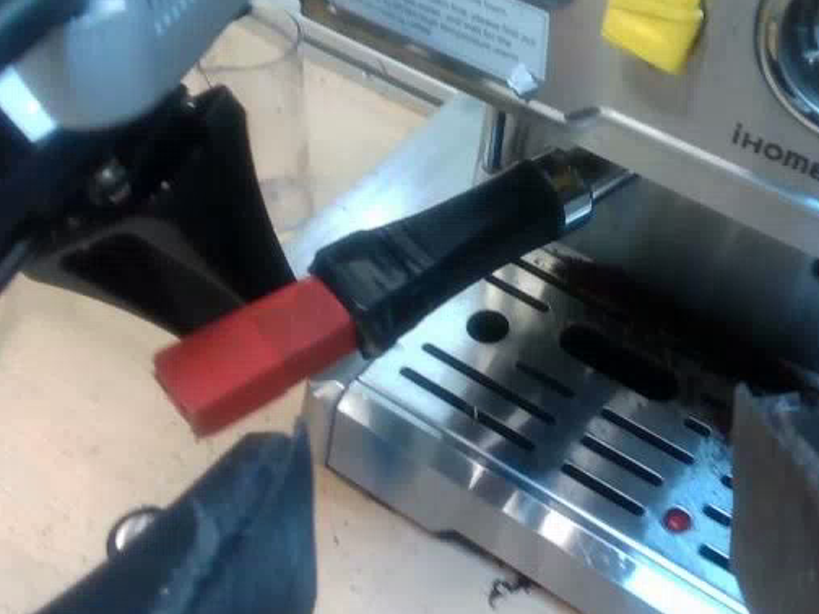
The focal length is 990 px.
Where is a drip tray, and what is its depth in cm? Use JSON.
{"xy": [515, 424], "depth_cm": 40.1}
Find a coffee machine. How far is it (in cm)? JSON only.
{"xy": [775, 49], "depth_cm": 20.9}
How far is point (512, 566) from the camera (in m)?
0.40
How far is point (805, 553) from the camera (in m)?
0.10
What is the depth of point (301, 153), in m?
0.51
